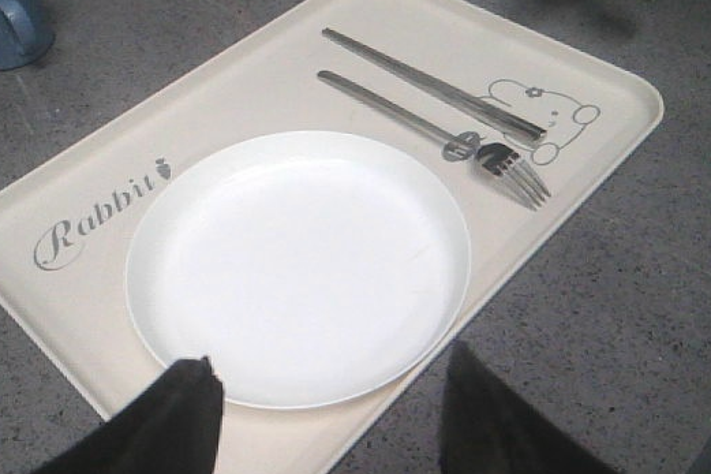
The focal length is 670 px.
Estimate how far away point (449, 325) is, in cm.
32.9
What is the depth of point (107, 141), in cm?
44.1
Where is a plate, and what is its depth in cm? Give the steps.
Location: (300, 260)
Edges: (126, 269), (468, 269)
Apparent span = 468 − 126 = 342 px
Actual span ≈ 18.1 cm
Depth = focal length × actual span / apparent span = 670 × 18.1 / 342 = 35.5 cm
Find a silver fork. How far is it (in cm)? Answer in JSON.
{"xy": [496, 157], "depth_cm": 39.7}
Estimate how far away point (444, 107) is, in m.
0.451
